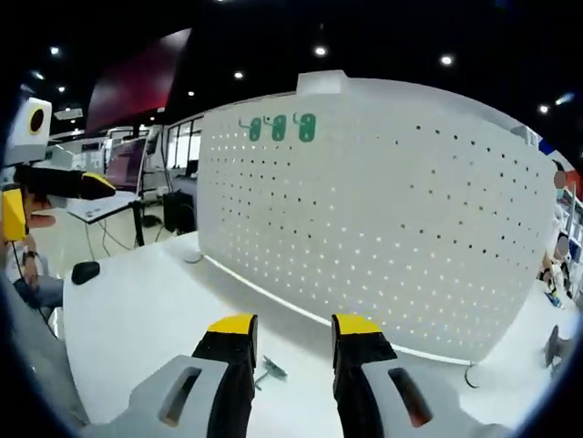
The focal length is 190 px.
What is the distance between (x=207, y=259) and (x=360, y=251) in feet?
1.284

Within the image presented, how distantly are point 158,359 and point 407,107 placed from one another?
1.561 ft

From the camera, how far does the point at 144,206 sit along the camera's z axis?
324.8 centimetres

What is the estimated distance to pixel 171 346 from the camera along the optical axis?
204mm

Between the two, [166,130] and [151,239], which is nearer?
[151,239]

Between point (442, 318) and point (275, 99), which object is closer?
point (442, 318)

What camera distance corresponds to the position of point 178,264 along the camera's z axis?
421 millimetres

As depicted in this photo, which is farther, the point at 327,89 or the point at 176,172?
the point at 176,172

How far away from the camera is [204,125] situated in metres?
0.382

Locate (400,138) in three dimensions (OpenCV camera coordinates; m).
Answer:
(0.131, -0.108, 0.194)

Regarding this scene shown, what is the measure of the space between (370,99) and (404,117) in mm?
51

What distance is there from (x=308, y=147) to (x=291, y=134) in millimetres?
36

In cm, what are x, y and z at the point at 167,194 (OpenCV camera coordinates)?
(-172.9, -42.3, 218.2)

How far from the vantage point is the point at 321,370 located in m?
0.213

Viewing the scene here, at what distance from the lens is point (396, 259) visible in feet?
0.751

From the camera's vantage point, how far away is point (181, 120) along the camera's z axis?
505.2cm

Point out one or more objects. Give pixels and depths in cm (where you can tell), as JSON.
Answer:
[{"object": "white pegboard mounting plate", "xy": [392, 228], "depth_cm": 22.5}, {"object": "cable", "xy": [467, 376]}, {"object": "small metal hook", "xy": [268, 370], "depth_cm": 20.8}, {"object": "computer mouse", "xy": [85, 271]}]

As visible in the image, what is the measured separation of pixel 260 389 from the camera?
175mm
